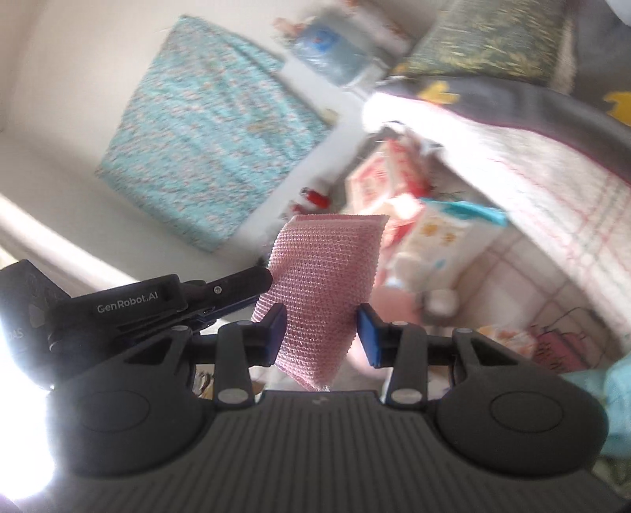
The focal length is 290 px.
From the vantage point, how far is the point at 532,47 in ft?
0.57

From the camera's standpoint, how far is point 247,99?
4.721ft

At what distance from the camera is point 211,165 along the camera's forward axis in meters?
1.59

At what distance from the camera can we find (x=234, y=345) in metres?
0.08

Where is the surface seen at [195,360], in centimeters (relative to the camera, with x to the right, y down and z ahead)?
(-3.9, 3.4, 7.9)

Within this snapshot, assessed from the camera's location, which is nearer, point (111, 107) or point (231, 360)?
point (231, 360)

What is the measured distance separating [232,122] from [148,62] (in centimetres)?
70.3

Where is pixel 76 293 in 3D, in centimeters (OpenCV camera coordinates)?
(-172.0, 31.8, 150.8)

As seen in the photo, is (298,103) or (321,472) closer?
(321,472)

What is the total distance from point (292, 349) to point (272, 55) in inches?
64.94

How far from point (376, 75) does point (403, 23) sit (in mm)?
444

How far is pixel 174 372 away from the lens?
0.06 metres

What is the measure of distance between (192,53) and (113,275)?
142.8 cm

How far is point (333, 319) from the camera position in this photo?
13.1cm

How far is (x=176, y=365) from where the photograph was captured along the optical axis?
0.07 m

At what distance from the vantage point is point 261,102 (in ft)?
4.78

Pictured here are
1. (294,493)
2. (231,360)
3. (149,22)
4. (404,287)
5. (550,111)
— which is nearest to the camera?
(294,493)

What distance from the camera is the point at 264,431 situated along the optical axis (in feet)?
0.16

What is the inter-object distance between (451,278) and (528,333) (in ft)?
0.34

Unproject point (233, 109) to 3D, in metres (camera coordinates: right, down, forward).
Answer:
(-0.491, -0.768, 1.455)

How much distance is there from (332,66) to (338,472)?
1.62 metres

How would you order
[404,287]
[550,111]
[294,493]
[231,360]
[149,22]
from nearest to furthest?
[294,493] → [231,360] → [550,111] → [404,287] → [149,22]

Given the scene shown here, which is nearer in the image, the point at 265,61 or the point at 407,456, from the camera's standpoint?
the point at 407,456
